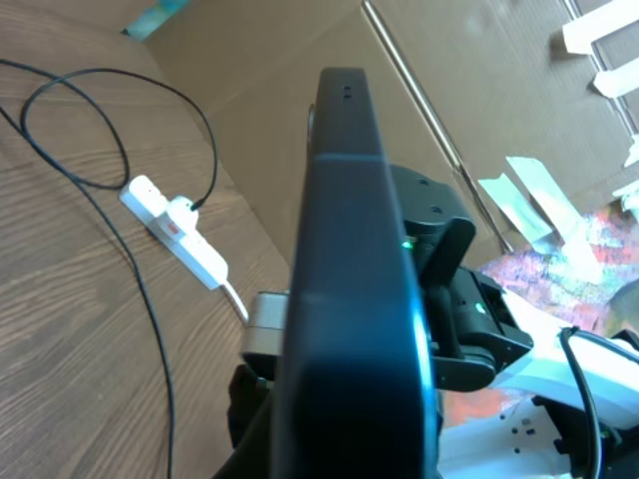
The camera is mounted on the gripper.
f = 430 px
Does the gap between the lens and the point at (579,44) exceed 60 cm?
Yes.
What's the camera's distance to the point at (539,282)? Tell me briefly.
Somewhere near 95.5 cm.
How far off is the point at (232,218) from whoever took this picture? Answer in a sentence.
The depth is 88.4 cm.
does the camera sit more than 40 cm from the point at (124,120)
Yes.
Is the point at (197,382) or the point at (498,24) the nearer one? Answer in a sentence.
The point at (197,382) is the nearer one.
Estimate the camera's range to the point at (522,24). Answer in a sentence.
The camera is 81.3 cm from the point at (522,24).
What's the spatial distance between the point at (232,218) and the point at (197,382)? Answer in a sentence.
It's about 40.0 cm.
